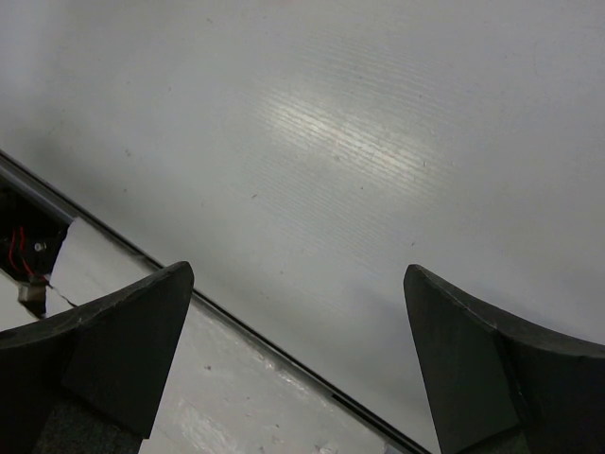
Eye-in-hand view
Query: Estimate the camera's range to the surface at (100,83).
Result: Around 16.1 inches.
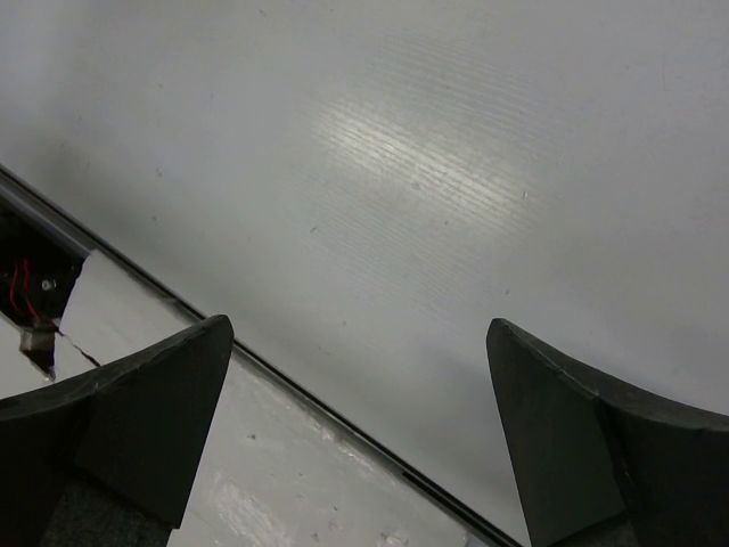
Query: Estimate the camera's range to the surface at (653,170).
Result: Around 9.9 inches.
